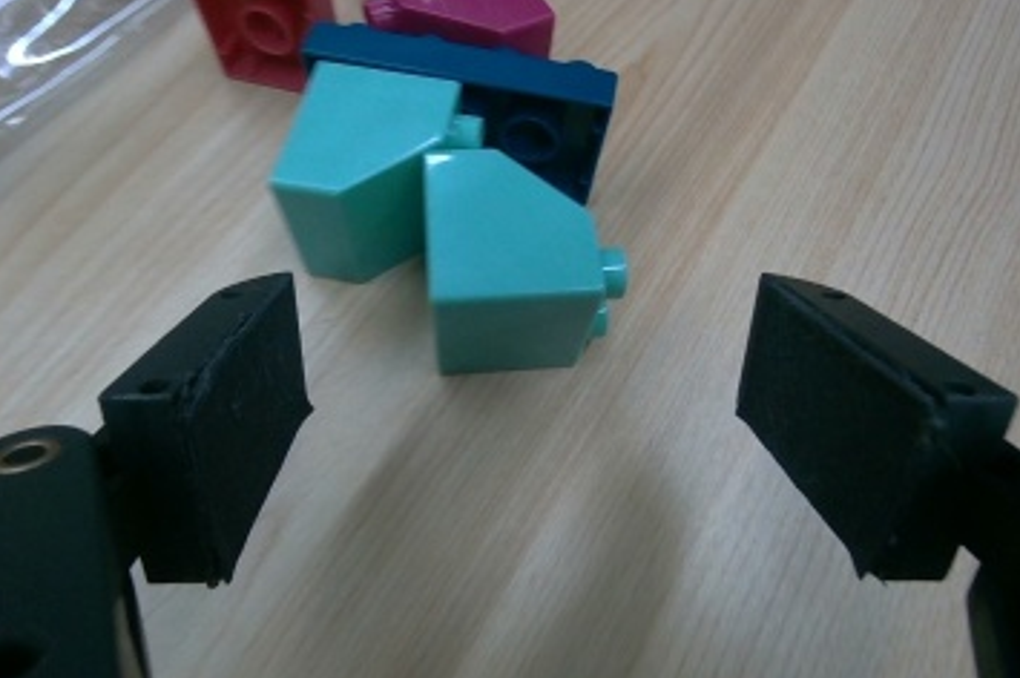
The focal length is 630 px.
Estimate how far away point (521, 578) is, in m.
0.113
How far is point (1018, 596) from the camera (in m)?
0.063
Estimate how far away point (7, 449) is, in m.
0.065
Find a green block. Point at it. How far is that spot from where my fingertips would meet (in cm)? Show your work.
Where the fingertips would meet: at (513, 309), depth: about 10.8 cm
Green block: at (524, 280), depth: about 10.3 cm
Ahead = object depth - fingertip depth = 10.3 - 10.8 = -0.5 cm
Right of the fingertips: about 0.2 cm
Down from the fingertips: about -0.5 cm
Distance = sqrt(ahead^2 + right^2 + down^2) = sqrt((-0.5)^2 + 0.2^2 + (-0.5)^2) = 0.7 cm
